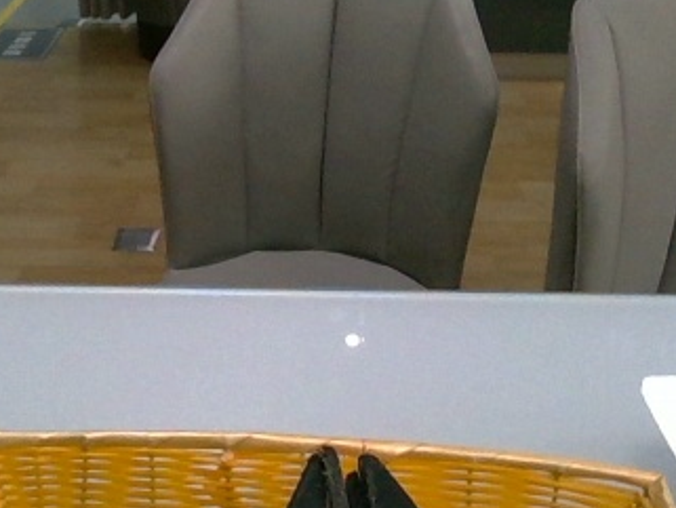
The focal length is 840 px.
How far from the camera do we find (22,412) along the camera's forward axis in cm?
57.8

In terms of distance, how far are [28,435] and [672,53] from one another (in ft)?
2.67

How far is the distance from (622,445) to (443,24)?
1.878 feet

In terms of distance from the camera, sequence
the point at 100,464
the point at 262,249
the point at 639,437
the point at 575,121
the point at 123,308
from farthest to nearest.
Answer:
the point at 262,249 → the point at 575,121 → the point at 123,308 → the point at 639,437 → the point at 100,464

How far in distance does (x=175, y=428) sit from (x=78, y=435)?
0.13 m

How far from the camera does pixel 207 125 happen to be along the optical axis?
1.01m

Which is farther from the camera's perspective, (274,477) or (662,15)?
(662,15)

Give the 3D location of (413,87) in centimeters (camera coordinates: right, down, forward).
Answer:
(8.6, -19.3, 100.9)

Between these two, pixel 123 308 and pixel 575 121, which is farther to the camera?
pixel 575 121

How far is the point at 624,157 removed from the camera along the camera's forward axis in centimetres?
95.3

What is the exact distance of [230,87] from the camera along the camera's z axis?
1.01m

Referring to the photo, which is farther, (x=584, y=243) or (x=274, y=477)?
(x=584, y=243)

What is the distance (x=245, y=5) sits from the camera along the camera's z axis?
1001 millimetres

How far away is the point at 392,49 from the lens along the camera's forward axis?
3.302 ft

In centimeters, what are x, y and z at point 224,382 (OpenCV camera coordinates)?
(-8.6, 9.7, 62.3)

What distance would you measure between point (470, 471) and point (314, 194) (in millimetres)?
661

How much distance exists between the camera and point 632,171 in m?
0.96

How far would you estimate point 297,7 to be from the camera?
1006 mm

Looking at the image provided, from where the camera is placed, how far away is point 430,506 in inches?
17.98

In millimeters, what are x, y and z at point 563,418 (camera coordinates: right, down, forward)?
(157, 116, 600)

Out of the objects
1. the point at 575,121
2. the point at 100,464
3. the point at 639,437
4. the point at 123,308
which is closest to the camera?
the point at 100,464

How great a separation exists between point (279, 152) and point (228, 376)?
47.7cm

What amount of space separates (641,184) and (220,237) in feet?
1.66
